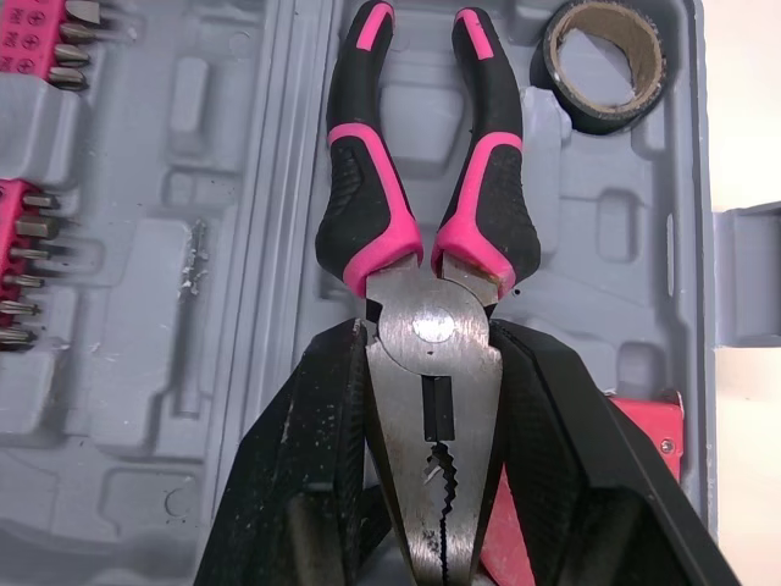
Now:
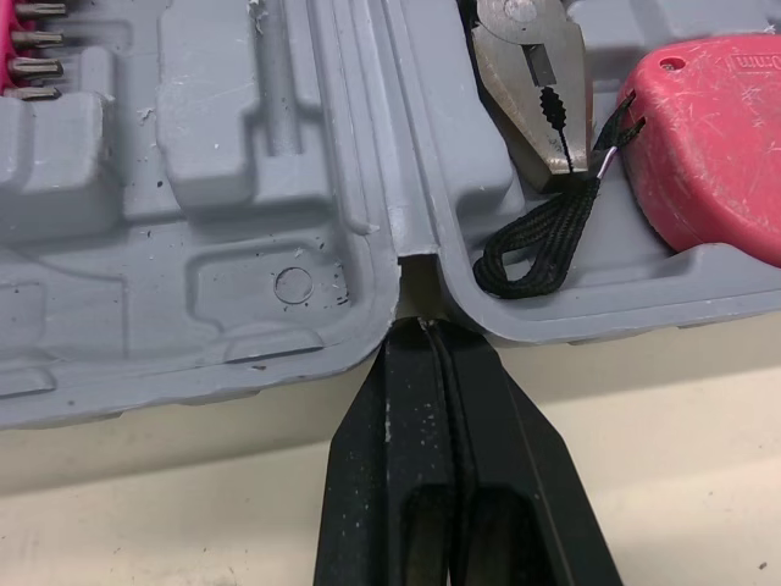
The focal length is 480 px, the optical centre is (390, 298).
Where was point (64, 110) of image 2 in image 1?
[25, 368]
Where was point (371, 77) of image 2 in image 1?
[252, 386]
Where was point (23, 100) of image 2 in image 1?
[2, 341]
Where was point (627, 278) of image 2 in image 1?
hidden
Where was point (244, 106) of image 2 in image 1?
[154, 389]
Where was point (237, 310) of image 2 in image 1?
[132, 516]
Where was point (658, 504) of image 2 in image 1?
out of view
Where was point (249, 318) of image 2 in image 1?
[140, 524]
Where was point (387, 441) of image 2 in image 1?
on the gripper
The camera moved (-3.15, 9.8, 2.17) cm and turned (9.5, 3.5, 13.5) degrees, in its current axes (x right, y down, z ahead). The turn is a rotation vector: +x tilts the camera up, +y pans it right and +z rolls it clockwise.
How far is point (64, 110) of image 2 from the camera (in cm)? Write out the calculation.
In image 1: (25, 368)
Lens distortion: small
Corrected for the turn = (25, 368) rotated by (-9.5, -3.5, -13.5) degrees = (-6, 555)
Disparity in y = 555 - 110 = 445 px
Pixels from centre = 555 - 298 = 257 px
Depth = (focal length · move down - pixels from centre · move ahead) / disparity = (480 · 9.8 - 257 · 2.17) / 445 = (4704 - 557.69) / 445 = 4146.31 / 445 = 9.3 cm
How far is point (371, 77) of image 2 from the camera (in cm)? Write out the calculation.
In image 1: (252, 386)
Lens distortion: small
Corrected for the turn = (252, 386) rotated by (-9.5, -3.5, -13.5) degrees = (248, 510)
Disparity in y = 510 - 77 = 433 px
Pixels from centre = 510 - 298 = 212 px
Depth = (focal length · move down - pixels from centre · move ahead) / disparity = (480 · 9.8 - 212 · 2.17) / 433 = (4704 - 460.04) / 433 = 4243.96 / 433 = 9.8 cm
